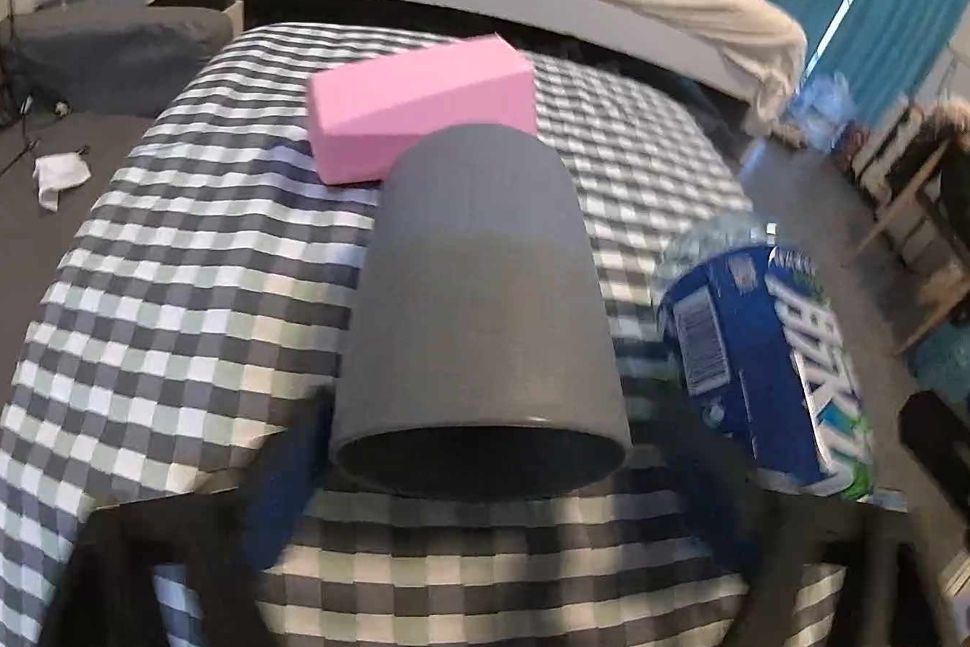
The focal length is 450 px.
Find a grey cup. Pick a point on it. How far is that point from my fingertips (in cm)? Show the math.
Where the fingertips would meet: pixel (496, 388), depth ≈ 13.1 cm
Grey cup: pixel (478, 298), depth ≈ 9.0 cm
Ahead = object depth − fingertip depth = 9.0 − 13.1 = -4.1 cm
Right of the fingertips ≈ -0.3 cm
Down from the fingertips ≈ -3.0 cm
Total distance = √(ahead² + right² + down²) = √((-4.1)² + (-0.3)² + (-3.0)²) = 5.1 cm
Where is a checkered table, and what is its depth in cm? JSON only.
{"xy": [181, 283], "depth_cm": 13.9}
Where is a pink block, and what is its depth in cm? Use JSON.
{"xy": [413, 109], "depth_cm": 17.0}
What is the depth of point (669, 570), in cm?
11.9
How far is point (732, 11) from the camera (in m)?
1.064
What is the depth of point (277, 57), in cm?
25.3
